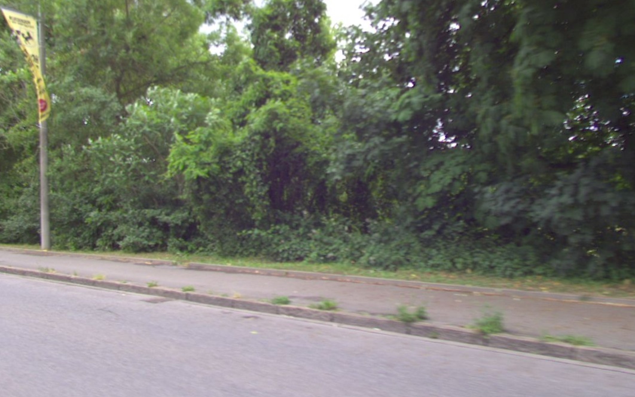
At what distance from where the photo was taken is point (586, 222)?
31.4 ft

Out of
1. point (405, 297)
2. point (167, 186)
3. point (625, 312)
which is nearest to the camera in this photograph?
point (625, 312)

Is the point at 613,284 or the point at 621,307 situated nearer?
the point at 621,307

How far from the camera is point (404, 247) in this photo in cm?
1236

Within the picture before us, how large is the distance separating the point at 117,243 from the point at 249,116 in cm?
603

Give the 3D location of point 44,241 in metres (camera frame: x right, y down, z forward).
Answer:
(-9.21, 1.42, 19.63)

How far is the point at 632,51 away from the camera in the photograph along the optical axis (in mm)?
7984

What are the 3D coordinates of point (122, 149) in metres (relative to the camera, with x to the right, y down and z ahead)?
(-5.52, -1.35, 16.62)

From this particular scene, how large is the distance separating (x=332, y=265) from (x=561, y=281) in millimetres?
4282

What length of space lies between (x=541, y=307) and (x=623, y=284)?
7.26 ft

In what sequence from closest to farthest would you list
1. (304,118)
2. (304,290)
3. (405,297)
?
(405,297), (304,290), (304,118)

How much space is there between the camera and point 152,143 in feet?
60.4

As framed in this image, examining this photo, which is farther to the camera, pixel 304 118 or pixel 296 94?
pixel 296 94

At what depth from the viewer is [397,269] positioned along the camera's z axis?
11605mm

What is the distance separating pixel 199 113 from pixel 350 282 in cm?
831

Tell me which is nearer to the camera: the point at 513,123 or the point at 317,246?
the point at 513,123

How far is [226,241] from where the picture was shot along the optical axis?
1549 centimetres

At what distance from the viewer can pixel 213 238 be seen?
16.6m

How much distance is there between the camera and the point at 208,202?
14344 mm

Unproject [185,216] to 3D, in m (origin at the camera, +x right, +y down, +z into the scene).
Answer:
(-3.72, 0.49, 16.57)

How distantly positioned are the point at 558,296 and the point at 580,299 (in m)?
0.38

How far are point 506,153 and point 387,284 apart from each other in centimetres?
359

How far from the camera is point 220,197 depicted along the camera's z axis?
14769mm
